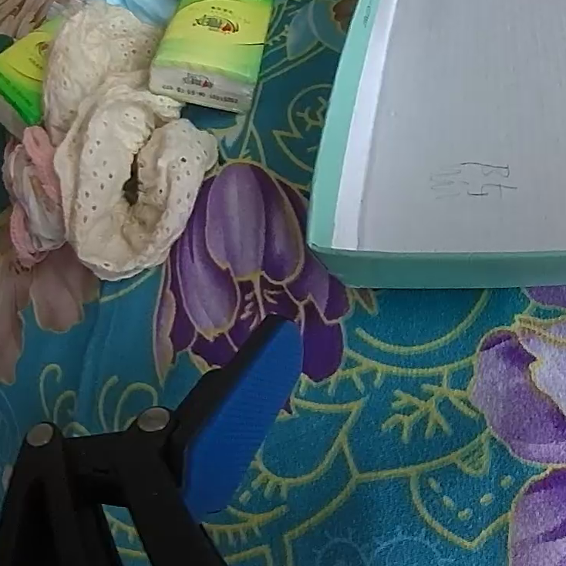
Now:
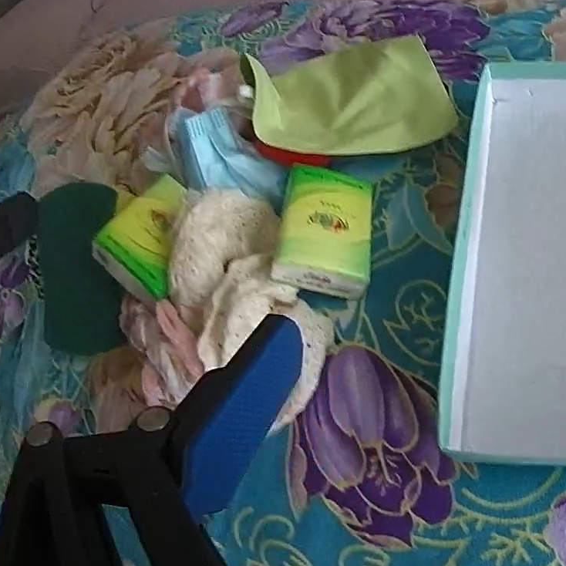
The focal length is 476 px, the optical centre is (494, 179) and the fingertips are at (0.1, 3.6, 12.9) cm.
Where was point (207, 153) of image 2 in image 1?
out of view
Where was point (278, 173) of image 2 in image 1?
[176, 0]
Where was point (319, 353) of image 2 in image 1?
[195, 171]
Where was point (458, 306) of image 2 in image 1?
[352, 93]
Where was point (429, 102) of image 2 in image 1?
out of view
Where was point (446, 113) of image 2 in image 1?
out of view
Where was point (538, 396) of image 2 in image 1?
[456, 194]
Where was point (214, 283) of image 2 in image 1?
[86, 96]
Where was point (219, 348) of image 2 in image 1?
[77, 157]
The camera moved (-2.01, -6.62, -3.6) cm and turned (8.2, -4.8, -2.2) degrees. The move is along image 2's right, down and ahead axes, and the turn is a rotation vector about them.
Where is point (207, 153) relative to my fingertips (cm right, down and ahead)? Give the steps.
In image 1: out of view, so can't triangulate
Depth ~ 22.8 cm
Right of the camera ~ -15.8 cm
Down from the camera ~ -1.4 cm
From the fingertips = (right, down, depth) - fingertips = (-15.8, -1.4, 22.8) - (0.1, 3.6, 12.9) = (-15.9, -5.0, 9.9) cm
Would the fingertips close on that exact spot? no
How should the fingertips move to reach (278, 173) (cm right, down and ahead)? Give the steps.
In image 1: (176, 0)
Lens distortion: too large to triangulate
Depth ~ 26.4 cm
Right of the camera ~ -12.9 cm
Down from the camera ~ -0.4 cm
From the fingertips = (right, down, depth) - fingertips = (-12.9, -0.4, 26.4) - (0.1, 3.6, 12.9) = (-13.0, -4.0, 13.5) cm
Would the fingertips close on that exact spot? no
